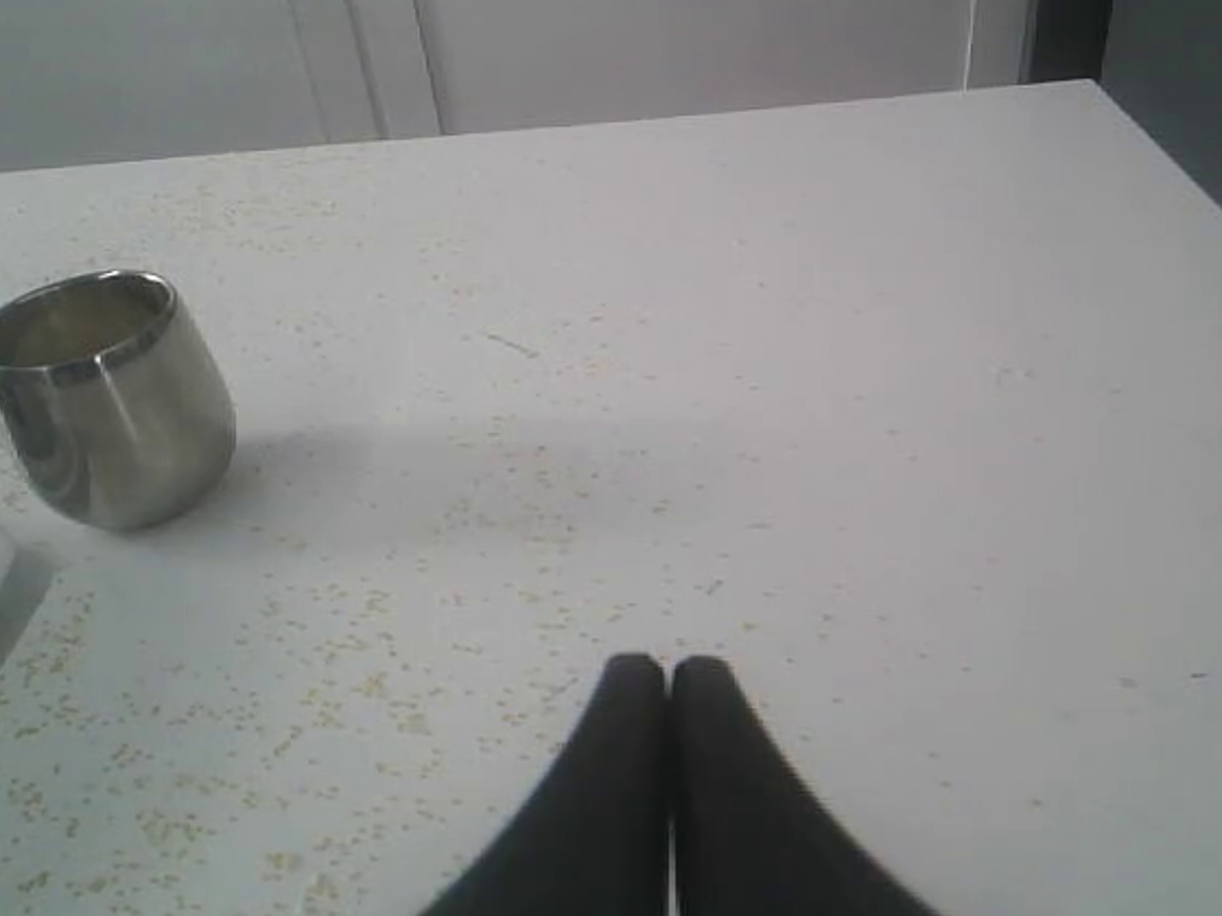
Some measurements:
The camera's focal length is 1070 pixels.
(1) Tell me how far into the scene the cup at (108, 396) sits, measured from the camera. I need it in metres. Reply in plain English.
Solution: The depth of the cup at (108, 396) is 0.361 metres.
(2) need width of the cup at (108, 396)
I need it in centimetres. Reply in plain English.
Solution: For the cup at (108, 396), the width is 7.2 centimetres.
